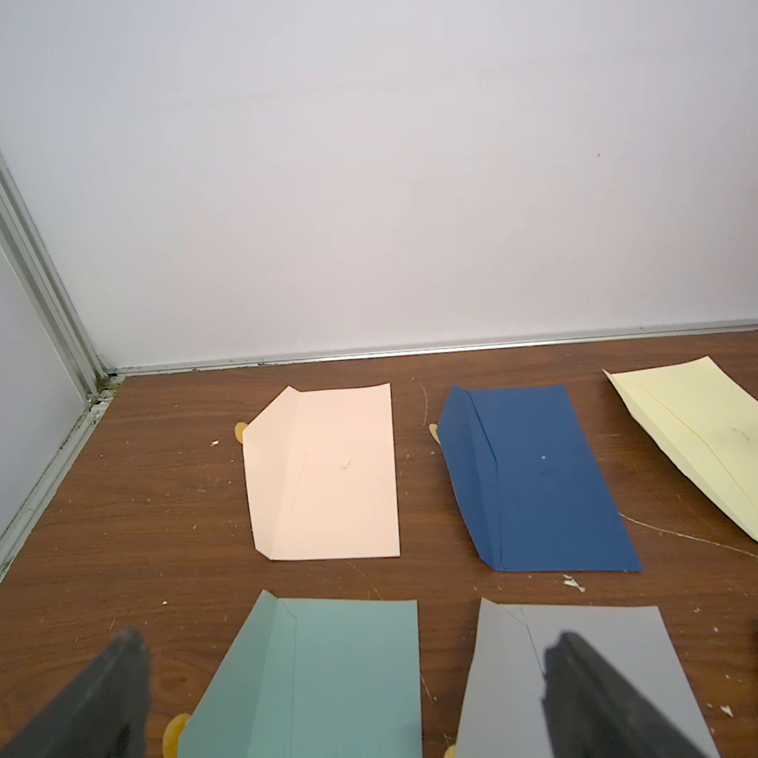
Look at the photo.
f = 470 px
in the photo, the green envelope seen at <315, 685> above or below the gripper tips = Below
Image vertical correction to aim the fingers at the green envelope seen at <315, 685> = Down
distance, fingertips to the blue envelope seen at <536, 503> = 37 centimetres
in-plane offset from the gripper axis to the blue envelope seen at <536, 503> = 17 centimetres right; 20 centimetres down
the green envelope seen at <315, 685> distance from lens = 33 centimetres
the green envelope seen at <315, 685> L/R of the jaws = Left
